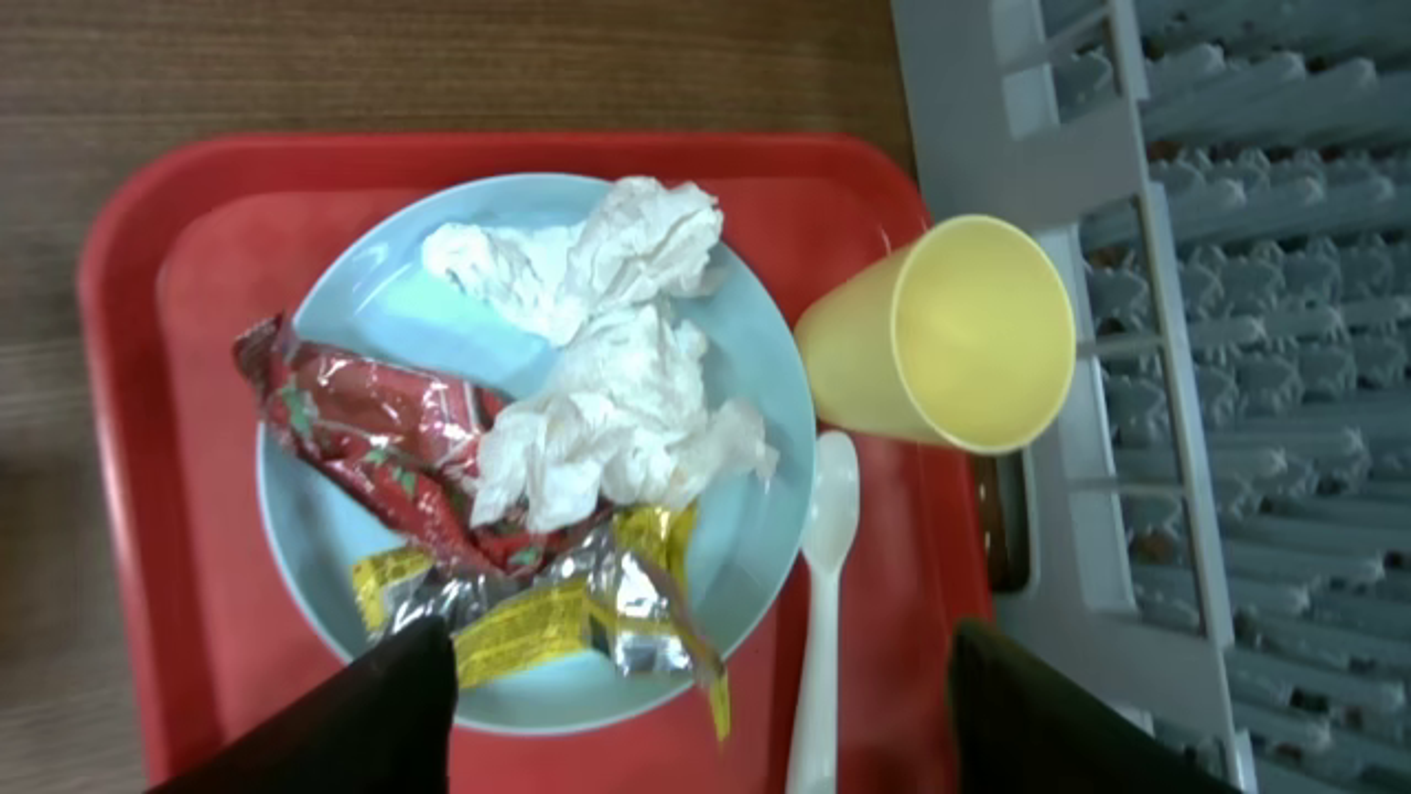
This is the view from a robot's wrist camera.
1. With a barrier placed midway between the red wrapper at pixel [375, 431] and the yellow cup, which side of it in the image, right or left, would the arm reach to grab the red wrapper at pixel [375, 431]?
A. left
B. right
A.
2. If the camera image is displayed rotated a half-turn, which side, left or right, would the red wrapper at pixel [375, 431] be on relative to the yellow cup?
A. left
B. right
B.
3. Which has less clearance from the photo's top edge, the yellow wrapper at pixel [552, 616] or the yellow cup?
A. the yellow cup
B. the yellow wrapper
A.
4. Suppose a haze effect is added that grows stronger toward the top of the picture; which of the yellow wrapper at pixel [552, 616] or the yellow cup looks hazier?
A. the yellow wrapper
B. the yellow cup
B.
